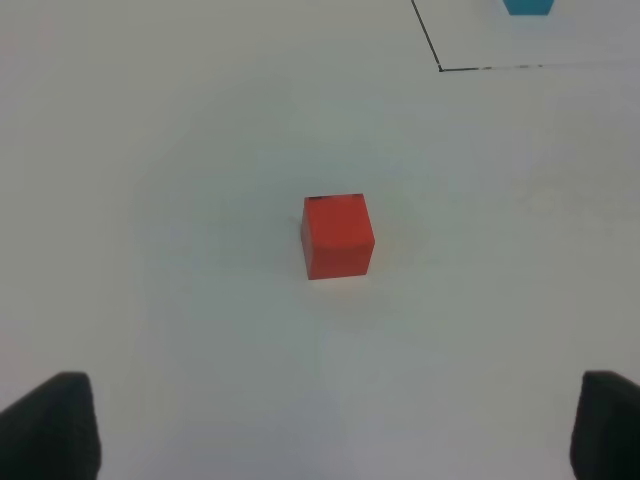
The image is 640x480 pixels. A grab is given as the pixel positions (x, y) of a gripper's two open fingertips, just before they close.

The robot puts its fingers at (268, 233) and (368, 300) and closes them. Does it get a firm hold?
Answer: No

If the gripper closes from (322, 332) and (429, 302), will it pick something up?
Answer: No

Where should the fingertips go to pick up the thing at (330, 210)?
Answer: [[290, 245], [380, 238]]

